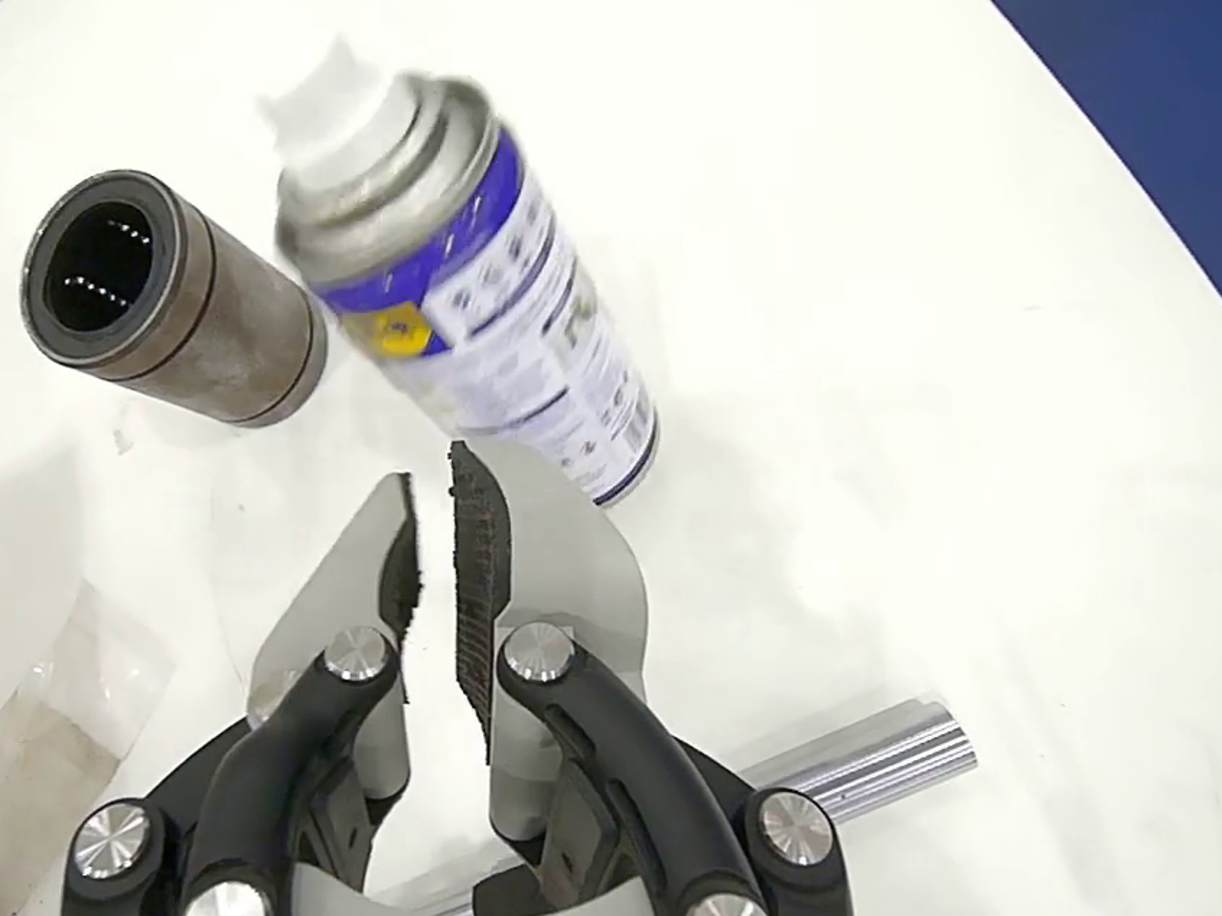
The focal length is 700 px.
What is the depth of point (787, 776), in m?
0.165
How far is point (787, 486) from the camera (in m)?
0.182
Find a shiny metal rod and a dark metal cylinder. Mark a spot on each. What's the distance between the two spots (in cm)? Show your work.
Shiny metal rod: at (860, 756), depth ≈ 16.0 cm
Dark metal cylinder: at (173, 299), depth ≈ 16.1 cm
Offset across the image ≈ 19.3 cm
Depth offset = 16.1 - 16.0 = 0.1 cm
Distance = √(offset across the image² + depth offset²) = √(19.3² + 0.1²) = 19.3 cm
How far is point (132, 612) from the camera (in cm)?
23.2
